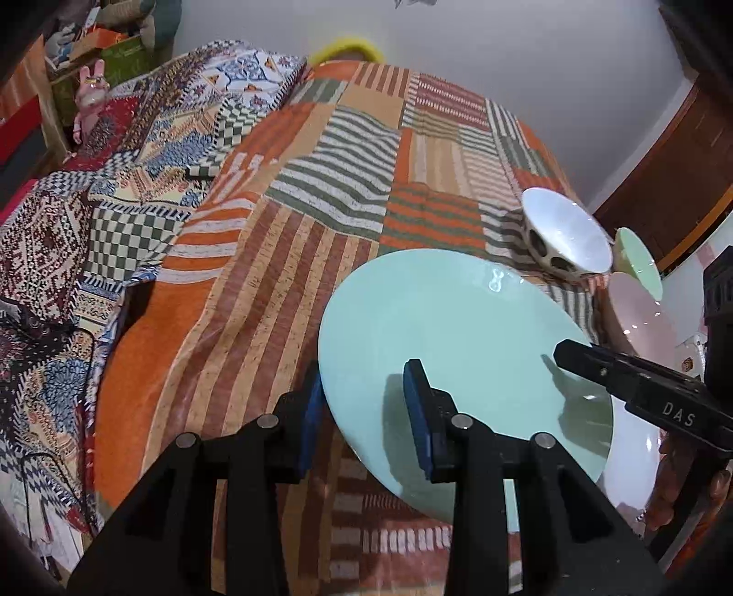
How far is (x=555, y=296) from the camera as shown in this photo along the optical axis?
250mm

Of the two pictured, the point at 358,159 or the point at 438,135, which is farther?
the point at 438,135

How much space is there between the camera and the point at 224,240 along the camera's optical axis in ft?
0.661

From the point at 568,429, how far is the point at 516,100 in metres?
1.657

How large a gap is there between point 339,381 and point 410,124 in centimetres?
49.8

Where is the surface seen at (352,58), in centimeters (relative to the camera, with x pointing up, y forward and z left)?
(107.6, 93.6, 6.6)

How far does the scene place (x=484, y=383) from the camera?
0.131 meters

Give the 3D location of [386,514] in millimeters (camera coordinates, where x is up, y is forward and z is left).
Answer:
(-141, 143, -13)

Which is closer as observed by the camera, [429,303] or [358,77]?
[429,303]

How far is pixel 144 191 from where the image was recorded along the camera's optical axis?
0.270 m

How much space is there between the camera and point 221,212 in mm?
216

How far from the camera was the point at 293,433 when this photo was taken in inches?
2.87

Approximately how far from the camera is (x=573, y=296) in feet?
0.848

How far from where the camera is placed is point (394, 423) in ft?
0.347

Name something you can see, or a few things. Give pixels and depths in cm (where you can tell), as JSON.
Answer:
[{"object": "patterned quilt", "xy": [114, 192]}, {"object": "patchwork bedspread", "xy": [320, 192], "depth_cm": 26.9}, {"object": "wooden door", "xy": [678, 174]}, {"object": "mint-green plate", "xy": [462, 362], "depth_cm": 13.4}]

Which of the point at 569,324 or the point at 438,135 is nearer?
the point at 569,324

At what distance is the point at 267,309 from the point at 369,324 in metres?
0.098

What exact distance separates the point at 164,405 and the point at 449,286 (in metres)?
0.182
